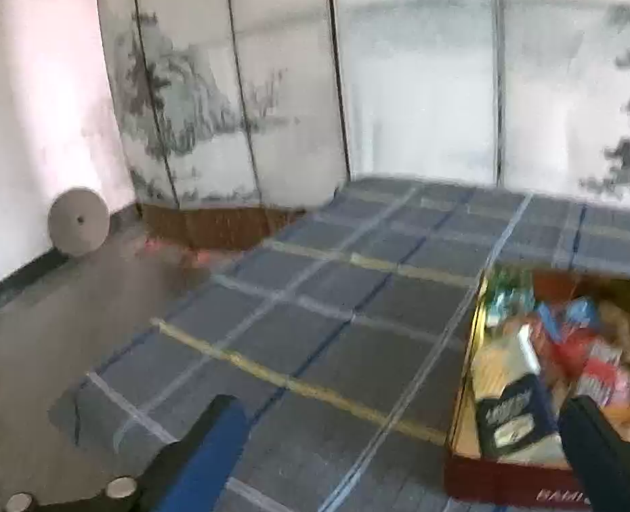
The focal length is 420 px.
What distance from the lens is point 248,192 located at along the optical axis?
69.42 inches

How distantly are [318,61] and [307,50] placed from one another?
0.182ft

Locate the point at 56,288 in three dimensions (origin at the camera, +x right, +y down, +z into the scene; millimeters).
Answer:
(-1638, 165, 2256)

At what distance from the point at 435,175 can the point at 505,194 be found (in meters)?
0.596

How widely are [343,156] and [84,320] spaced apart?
148.6cm

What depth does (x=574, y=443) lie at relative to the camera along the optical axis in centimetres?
7.8

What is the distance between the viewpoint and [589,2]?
0.756 m

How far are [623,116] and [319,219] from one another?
85.2cm

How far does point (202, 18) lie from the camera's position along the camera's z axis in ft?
4.748

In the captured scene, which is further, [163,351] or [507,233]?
[507,233]

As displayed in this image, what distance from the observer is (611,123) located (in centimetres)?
86.0

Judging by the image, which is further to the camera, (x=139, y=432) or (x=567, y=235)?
(x=567, y=235)

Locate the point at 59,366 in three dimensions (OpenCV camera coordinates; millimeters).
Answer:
(-1163, 445, 1565)

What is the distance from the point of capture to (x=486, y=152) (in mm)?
1137

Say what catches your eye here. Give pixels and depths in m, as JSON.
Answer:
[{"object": "red tin", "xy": [513, 492], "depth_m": 0.201}, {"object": "plaid cloth", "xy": [337, 312], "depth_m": 0.440}, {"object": "painted folding screen", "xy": [574, 61], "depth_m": 0.858}, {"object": "round stone disc", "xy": [80, 221], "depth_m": 2.519}]

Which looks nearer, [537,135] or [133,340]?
[133,340]

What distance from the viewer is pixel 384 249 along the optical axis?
21.66 inches

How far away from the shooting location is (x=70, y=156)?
8.188 ft
